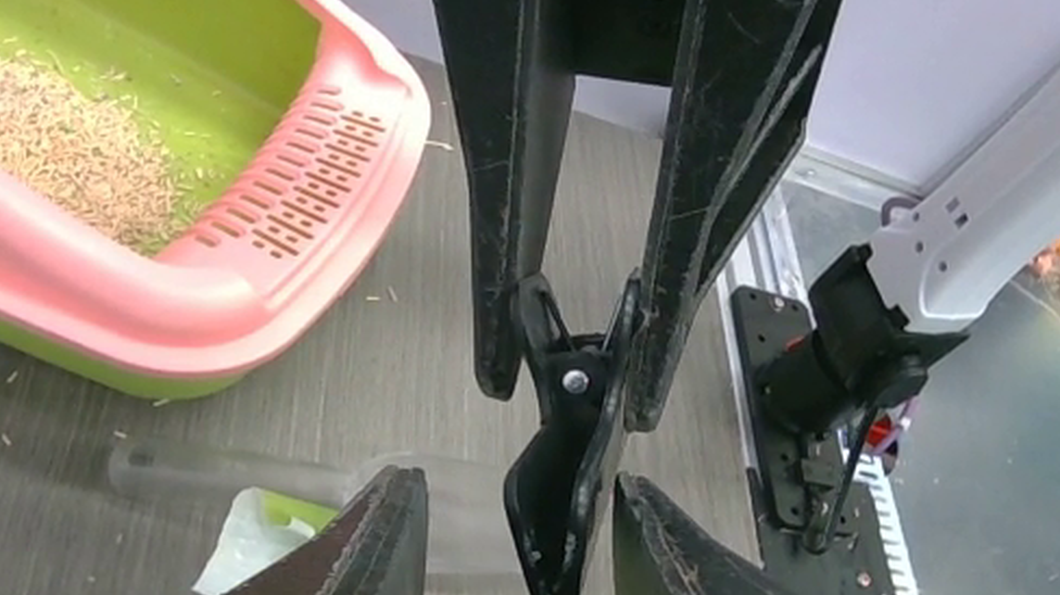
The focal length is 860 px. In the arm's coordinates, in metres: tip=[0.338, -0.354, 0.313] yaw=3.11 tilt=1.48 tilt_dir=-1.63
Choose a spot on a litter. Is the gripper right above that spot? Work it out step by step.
Litter: at (40, 129)
Spot straight below the gripper: (517, 486)
Error right in the image ≈ -0.186 m
Error up in the image ≈ 0.311 m
Image right, in the arm's axes = (cos(yaw), sin(yaw)) = (cos(3.11), sin(3.11)) = (-1.000, 0.032)
Image up, in the arm's axes = (-sin(yaw), cos(yaw)) = (-0.032, -1.000)
Move = error right × image right + error up × image up = -0.186 × (-1.000, 0.032) + 0.311 × (-0.032, -1.000) = (0.176, -0.317) m
New position = tip + move = (0.338, -0.354) + (0.176, -0.317) = (0.514, -0.671) m
Distance to move = √(0.176² + (-0.317)²) = 0.363 m
Lined up (within 0.02 m)? 0.363 ≥ 0.02, so no
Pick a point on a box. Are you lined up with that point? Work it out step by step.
Box: at (331, 183)
Spot straight below the gripper: (517, 486)
Error right in the image ≈ -0.030 m
Error up in the image ≈ 0.262 m
Image right, in the arm's axes = (cos(yaw), sin(yaw)) = (cos(3.11), sin(3.11)) = (-1.000, 0.032)
Image up, in the arm's axes = (-sin(yaw), cos(yaw)) = (-0.032, -1.000)
Move = error right × image right + error up × image up = -0.030 × (-1.000, 0.032) + 0.262 × (-0.032, -1.000) = (0.022, -0.263) m
New position = tip + move = (0.338, -0.354) + (0.022, -0.263) = (0.360, -0.617) m
Distance to move = √(0.022² + (-0.263)²) = 0.264 m
Lined up (within 0.02 m)? 0.264 ≥ 0.02, so no
